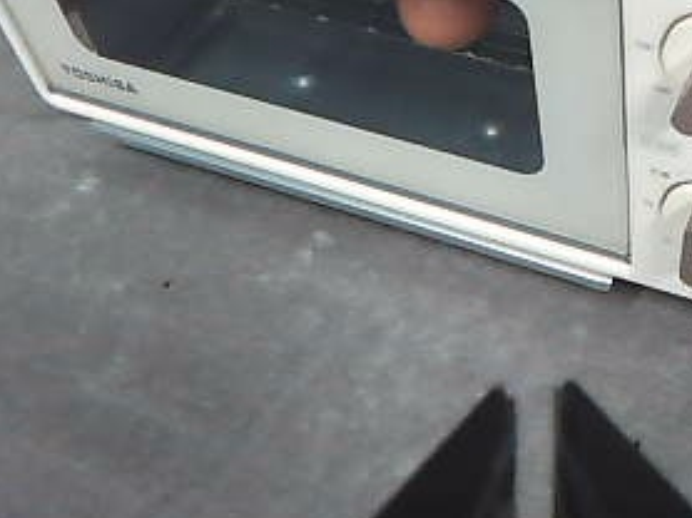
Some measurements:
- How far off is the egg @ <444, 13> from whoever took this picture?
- 399 mm
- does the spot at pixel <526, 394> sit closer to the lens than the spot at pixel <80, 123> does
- yep
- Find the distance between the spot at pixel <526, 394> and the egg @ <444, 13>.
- 151 mm
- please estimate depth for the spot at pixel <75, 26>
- 517 mm
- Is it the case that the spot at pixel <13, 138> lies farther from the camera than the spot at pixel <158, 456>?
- yep
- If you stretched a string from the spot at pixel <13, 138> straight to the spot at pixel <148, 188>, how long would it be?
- 86 mm
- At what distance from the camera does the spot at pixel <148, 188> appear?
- 550 mm
